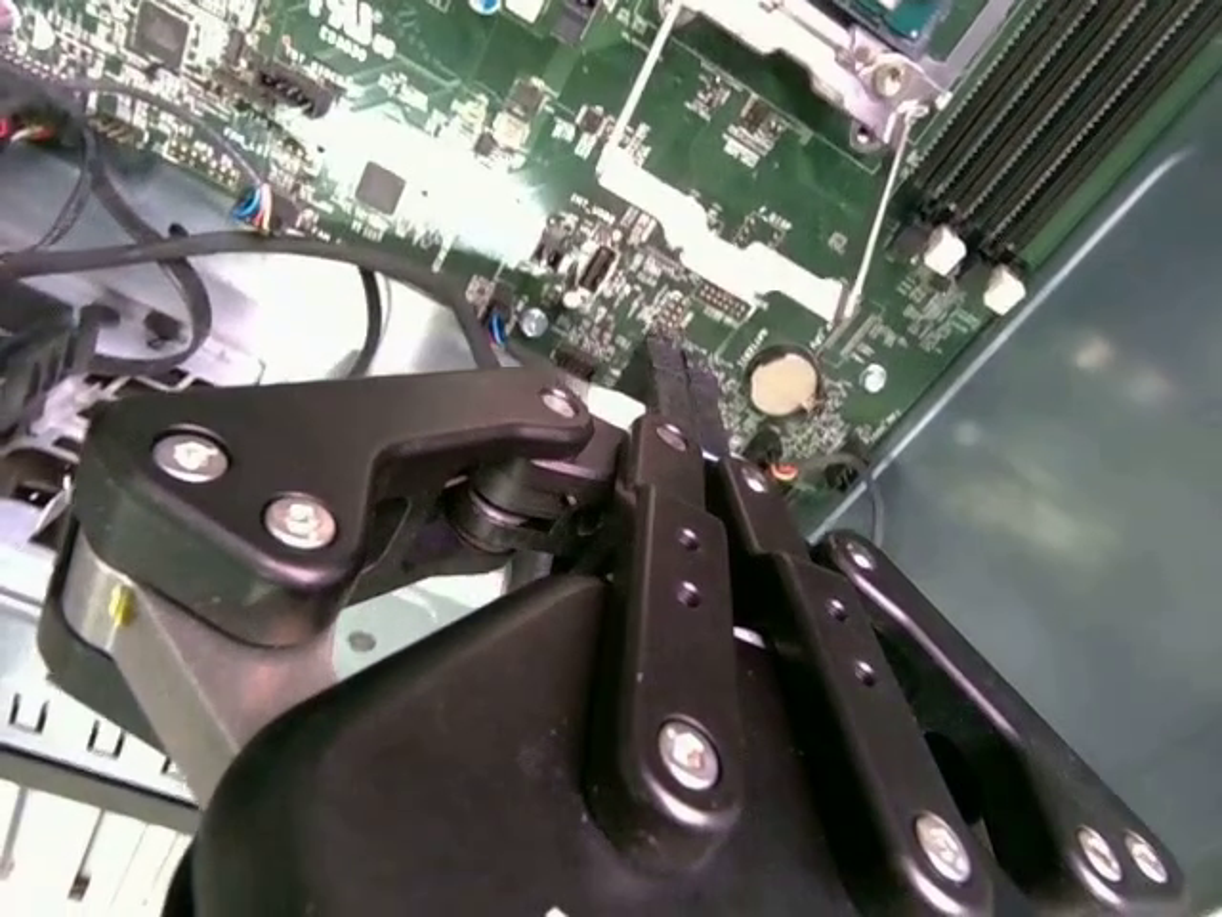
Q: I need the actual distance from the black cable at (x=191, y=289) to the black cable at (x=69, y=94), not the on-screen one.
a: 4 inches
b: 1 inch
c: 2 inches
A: c
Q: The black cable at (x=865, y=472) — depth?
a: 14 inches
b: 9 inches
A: b
